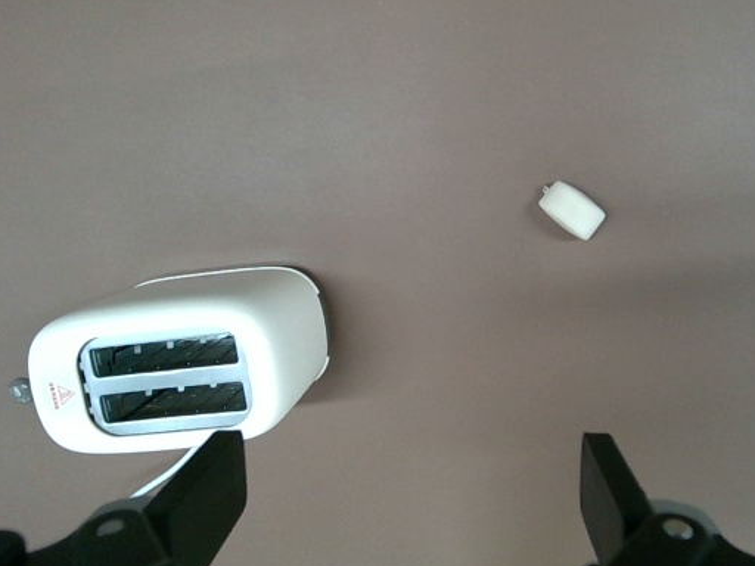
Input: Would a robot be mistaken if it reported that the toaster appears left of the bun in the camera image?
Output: no
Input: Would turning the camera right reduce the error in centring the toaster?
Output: no
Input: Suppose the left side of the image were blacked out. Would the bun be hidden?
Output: no
